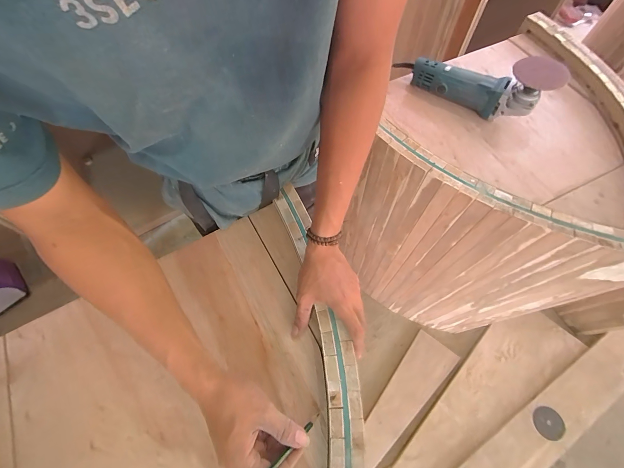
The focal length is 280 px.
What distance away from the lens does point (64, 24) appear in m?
0.163

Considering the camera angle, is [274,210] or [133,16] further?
[274,210]

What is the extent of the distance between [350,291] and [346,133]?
20.8 centimetres

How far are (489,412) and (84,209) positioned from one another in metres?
1.365

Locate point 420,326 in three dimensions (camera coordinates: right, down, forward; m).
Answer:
(0.496, 0.425, 1.283)

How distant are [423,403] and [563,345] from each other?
644 mm

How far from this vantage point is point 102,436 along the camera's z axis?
37.9 cm

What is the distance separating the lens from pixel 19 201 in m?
0.235

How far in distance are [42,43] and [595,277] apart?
0.780m

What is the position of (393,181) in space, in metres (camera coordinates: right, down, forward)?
(0.175, -0.113, 0.602)

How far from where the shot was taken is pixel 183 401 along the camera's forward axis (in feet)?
1.286

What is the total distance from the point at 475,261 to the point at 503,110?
328 mm

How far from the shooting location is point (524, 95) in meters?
0.563

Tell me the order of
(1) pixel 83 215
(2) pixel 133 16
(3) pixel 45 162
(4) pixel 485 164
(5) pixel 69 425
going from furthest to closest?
(4) pixel 485 164
(5) pixel 69 425
(1) pixel 83 215
(3) pixel 45 162
(2) pixel 133 16

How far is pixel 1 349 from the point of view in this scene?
434mm

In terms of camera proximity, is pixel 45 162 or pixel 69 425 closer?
pixel 45 162

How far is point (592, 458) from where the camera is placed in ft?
3.697

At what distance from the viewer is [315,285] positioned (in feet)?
1.266

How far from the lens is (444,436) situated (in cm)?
105.3

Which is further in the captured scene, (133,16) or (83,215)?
(83,215)

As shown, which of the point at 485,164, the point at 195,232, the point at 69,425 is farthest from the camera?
the point at 195,232

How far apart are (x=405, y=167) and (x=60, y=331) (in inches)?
25.67

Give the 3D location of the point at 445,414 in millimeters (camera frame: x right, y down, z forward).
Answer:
(518, 700, 1089)
